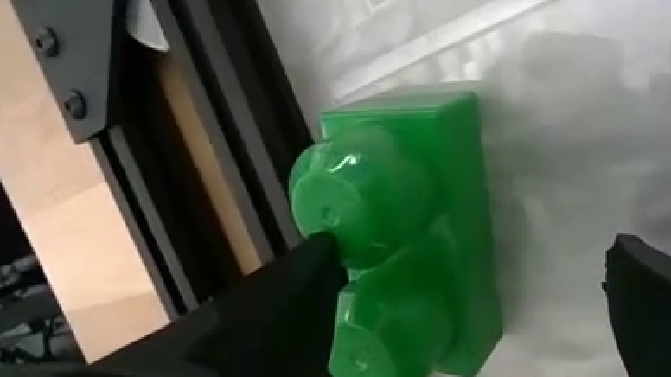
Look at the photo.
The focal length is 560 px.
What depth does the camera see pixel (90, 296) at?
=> Its depth is about 28.0 cm.
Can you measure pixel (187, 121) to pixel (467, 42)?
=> About 10.0 cm.
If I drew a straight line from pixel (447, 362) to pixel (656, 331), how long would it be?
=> Roughly 5.5 cm in a straight line.
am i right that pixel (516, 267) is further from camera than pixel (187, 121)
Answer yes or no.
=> No
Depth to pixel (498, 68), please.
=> The depth is 13.0 cm.
